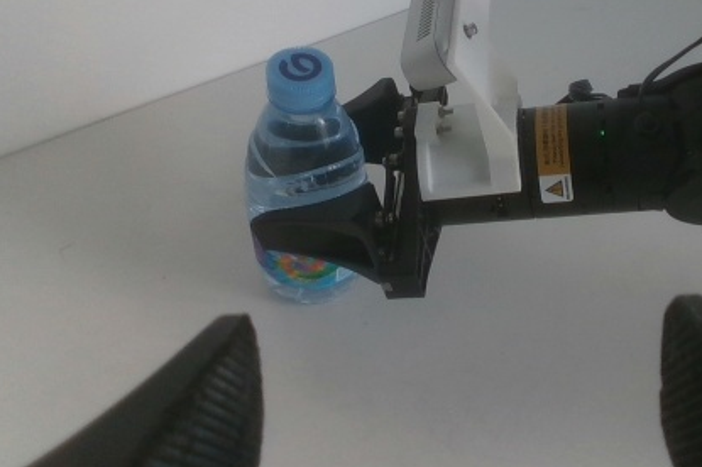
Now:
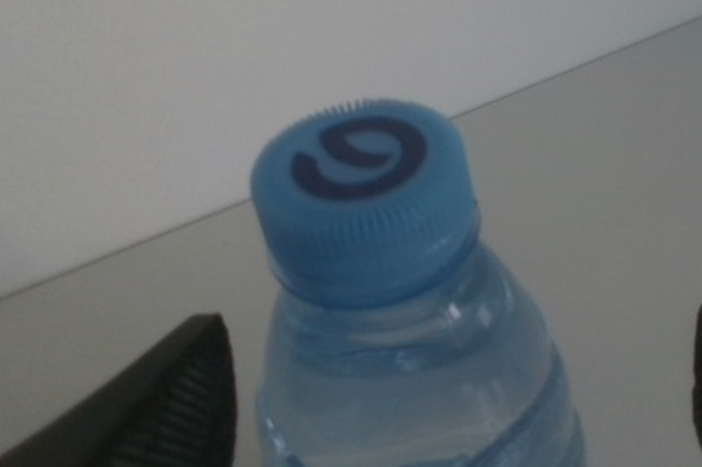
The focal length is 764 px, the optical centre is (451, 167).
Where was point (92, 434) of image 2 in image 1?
on the gripper
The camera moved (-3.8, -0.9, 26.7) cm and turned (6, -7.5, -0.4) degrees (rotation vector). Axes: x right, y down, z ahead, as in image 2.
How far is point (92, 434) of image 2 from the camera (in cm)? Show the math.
Match in image 1: it moves with the camera, so can't triangulate
Estimated depth: about 8.2 cm
